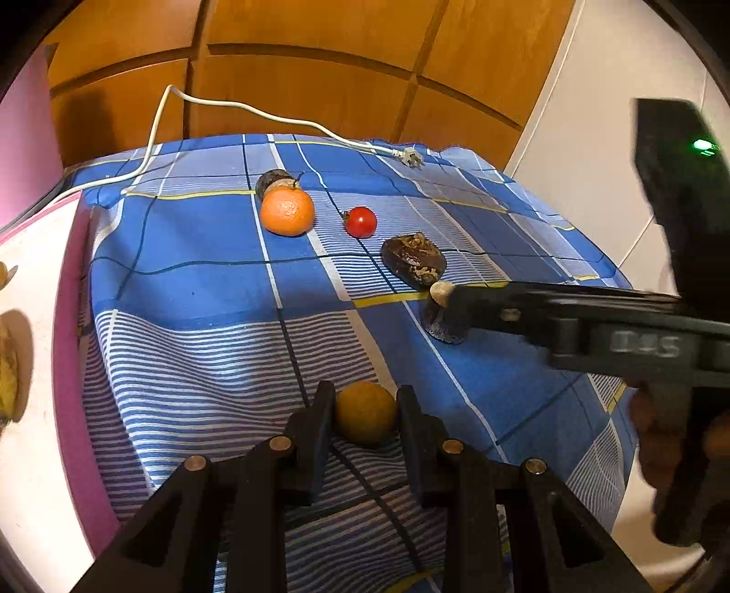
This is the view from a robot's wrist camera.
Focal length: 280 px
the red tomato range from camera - 21 cm
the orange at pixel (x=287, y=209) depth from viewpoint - 18 cm
